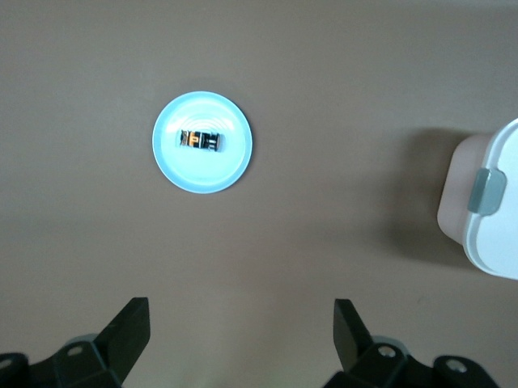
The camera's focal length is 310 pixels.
(1) The light-blue plate at 202,171 width? Answer in a sentence.
Solution: It's about 7.3 inches across.
(2) i need the depth for the light-blue plate at 202,171
Tell me briefly.
Solution: Maybe 23.3 inches.
